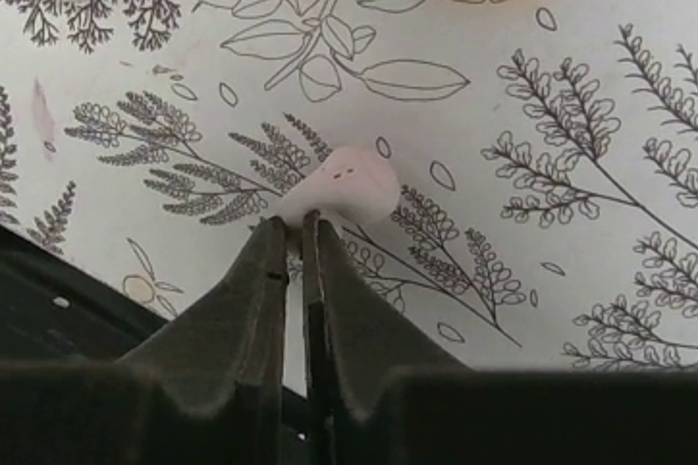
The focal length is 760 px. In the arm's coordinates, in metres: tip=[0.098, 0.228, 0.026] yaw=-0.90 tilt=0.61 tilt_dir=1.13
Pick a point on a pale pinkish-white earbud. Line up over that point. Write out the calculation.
Pale pinkish-white earbud: pixel (355, 186)
Going straight down, the gripper lands at: (316, 211)
Gap right in the picture ~ 0.009 m
Gap up in the picture ~ 0.007 m
Picture right, in the arm's axes = (cos(yaw), sin(yaw)) = (cos(-0.90), sin(-0.90)) = (0.622, -0.783)
Picture up, in the arm's axes = (-sin(yaw), cos(yaw)) = (0.783, 0.622)
Move = gap right * picture right + gap up * picture up = 0.009 * (0.622, -0.783) + 0.007 * (0.783, 0.622) = (0.011, -0.003) m
Target = tip + move = (0.098, 0.228) + (0.011, -0.003) = (0.109, 0.225) m
Distance to move = sqrt(0.011**2 + (-0.003)**2) = 0.011 m
Lined up already (within 0.02 m)? 0.011 < 0.02, so yes
